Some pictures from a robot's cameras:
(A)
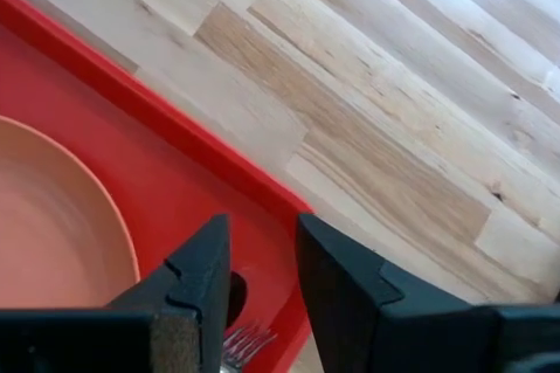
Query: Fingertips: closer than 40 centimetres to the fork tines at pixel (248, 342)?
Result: Yep.
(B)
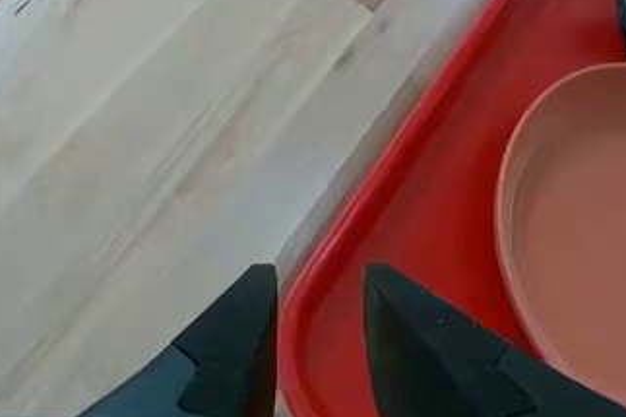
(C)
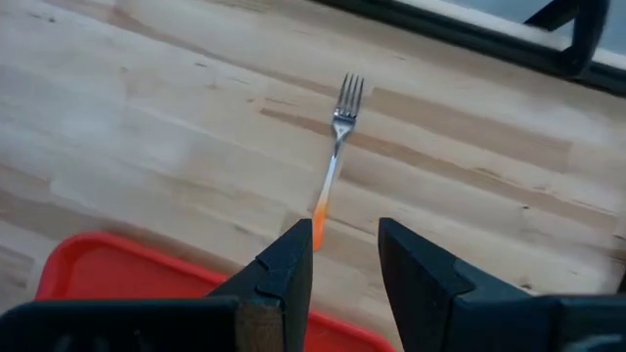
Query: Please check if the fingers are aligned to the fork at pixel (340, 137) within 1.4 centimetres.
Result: Nope.
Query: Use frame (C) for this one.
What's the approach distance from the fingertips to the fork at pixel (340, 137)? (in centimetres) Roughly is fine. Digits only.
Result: 26
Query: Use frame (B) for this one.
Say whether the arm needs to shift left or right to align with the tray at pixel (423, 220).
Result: right
